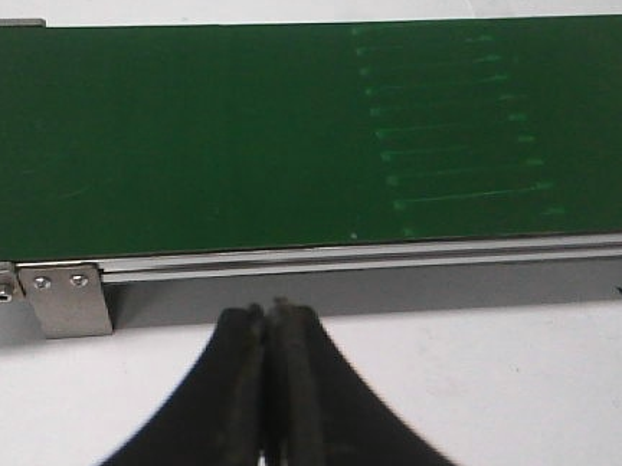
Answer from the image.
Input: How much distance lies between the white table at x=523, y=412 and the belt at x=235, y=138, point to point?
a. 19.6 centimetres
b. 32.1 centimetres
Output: a
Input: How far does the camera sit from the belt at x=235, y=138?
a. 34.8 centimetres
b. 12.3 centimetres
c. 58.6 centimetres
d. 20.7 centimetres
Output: a
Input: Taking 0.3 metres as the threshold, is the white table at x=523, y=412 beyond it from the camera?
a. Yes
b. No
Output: a
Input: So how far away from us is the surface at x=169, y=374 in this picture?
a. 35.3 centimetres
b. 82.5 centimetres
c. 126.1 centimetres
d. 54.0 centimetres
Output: a
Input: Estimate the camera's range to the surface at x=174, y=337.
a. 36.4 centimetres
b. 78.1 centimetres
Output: a
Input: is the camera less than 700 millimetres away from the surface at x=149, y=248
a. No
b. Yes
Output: b
